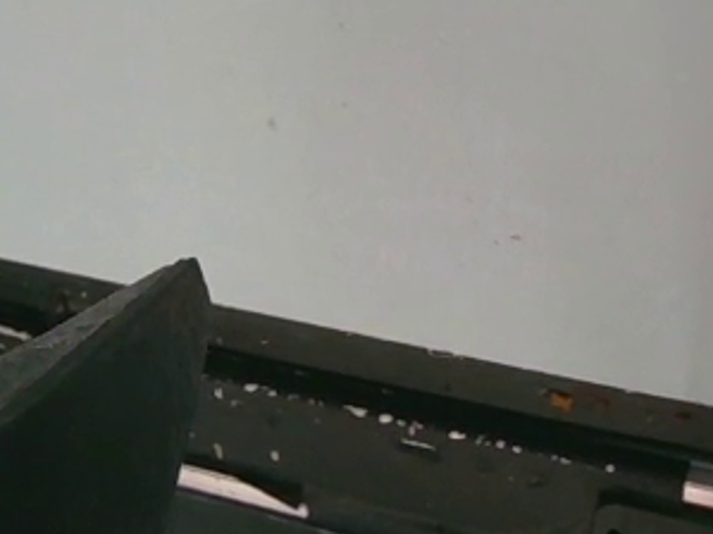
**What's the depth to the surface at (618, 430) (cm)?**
42.6 cm

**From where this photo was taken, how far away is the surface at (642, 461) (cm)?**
42.4 cm

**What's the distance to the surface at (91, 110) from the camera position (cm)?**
49.3 cm

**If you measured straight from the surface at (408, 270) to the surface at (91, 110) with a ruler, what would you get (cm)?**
17.0 cm

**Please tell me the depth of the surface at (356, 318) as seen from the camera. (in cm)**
46.1 cm

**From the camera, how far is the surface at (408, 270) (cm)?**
44.5 cm

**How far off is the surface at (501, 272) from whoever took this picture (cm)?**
42.7 cm

